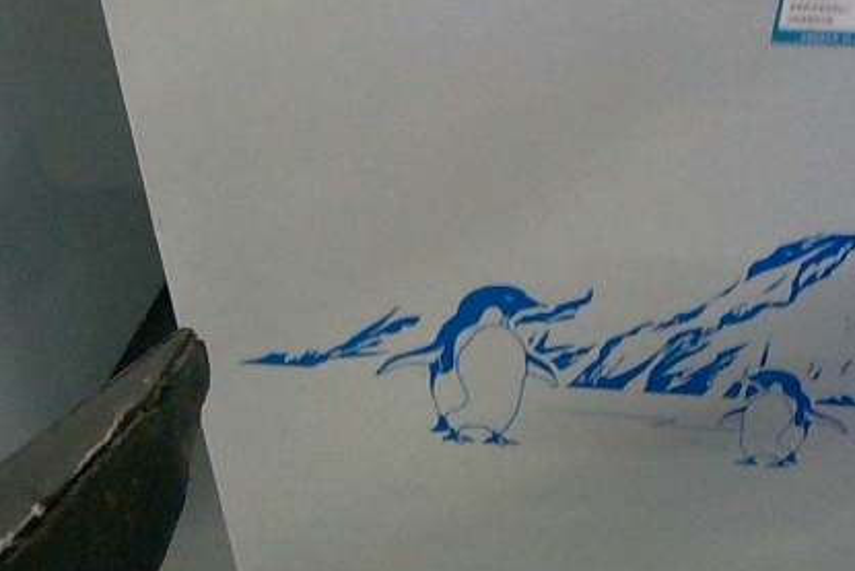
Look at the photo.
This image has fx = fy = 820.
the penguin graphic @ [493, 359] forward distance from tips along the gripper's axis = 10.9 inches
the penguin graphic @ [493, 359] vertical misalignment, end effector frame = down 9.6 inches
